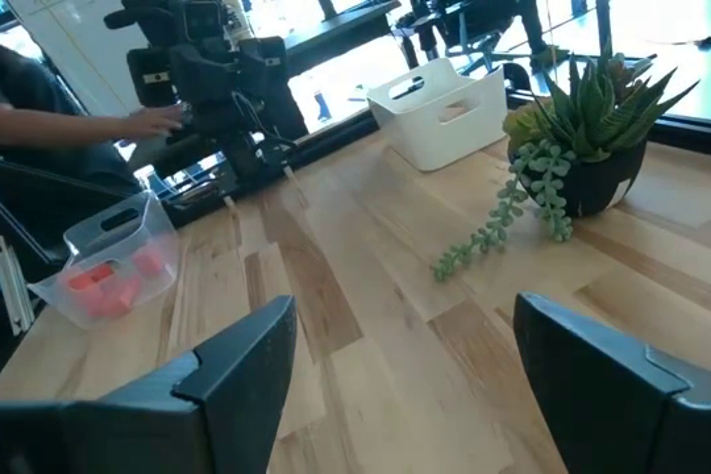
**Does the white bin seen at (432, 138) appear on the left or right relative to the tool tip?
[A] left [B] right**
B

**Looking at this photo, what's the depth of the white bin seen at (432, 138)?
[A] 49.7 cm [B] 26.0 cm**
A

